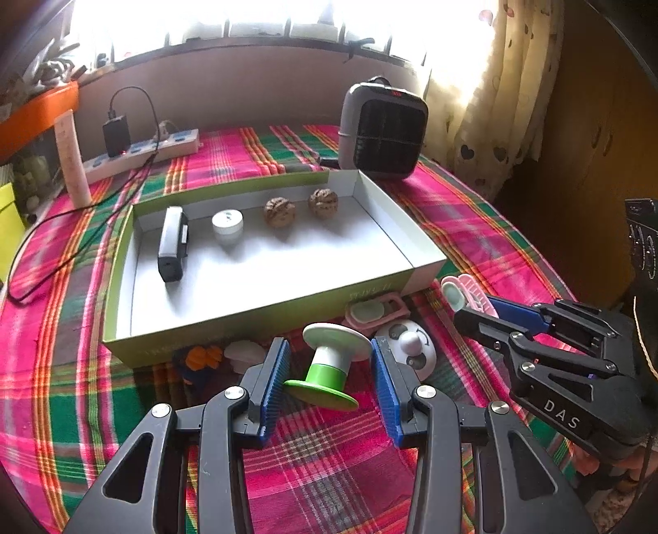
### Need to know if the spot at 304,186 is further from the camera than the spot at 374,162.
No.

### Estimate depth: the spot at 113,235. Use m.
The spot at 113,235 has a depth from the camera of 0.190 m.

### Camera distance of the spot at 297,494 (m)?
Measured from the camera, the spot at 297,494 is 0.096 m away.

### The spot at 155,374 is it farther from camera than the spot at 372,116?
No.

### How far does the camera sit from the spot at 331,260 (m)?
From where the picture was taken, the spot at 331,260 is about 0.209 m away.

